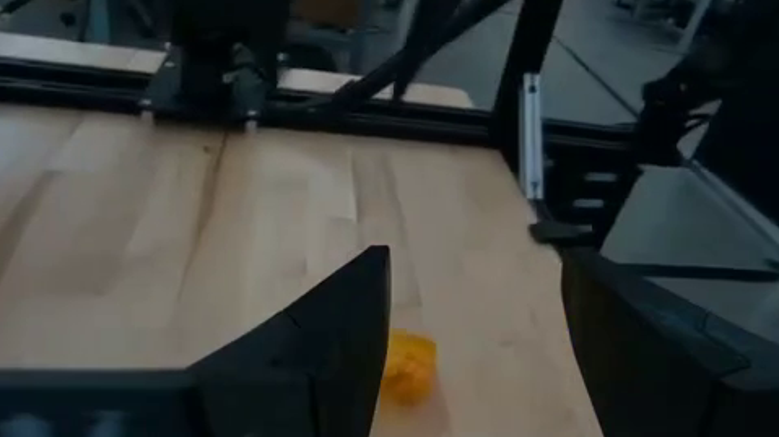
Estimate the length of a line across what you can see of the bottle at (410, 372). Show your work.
True span ~ 5.1 cm
Edge pixels: (404, 407), (417, 333)
Apparent span = sqrt((417 - 404)**2 + (407 - 333)**2) = 75 px
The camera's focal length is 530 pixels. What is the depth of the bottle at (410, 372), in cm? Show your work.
Depth = focal length * true span / apparent span = 530 * 5.1 / 75 = 36.0 cm
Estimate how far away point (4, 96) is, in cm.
54.1
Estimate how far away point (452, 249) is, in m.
0.50
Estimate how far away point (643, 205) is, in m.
2.55
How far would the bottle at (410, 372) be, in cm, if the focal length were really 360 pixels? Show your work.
Depth = focal length * true span / apparent span = 360 * 5.1 / 75 = 24.5 cm
